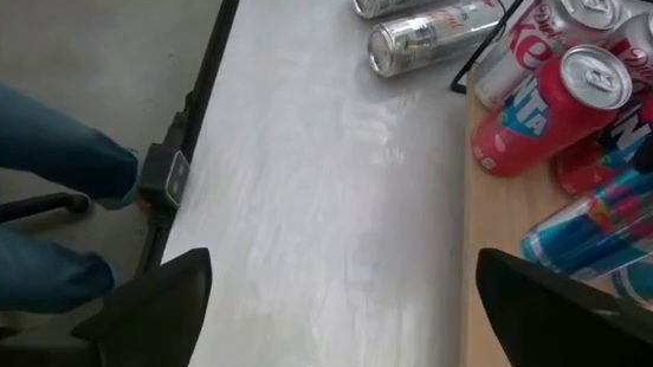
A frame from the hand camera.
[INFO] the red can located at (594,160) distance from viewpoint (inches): 13.1
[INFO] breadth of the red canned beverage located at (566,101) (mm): 62
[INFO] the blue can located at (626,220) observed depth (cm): 23.5
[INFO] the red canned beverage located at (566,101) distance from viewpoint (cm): 26.9
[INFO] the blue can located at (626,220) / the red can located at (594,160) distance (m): 0.124
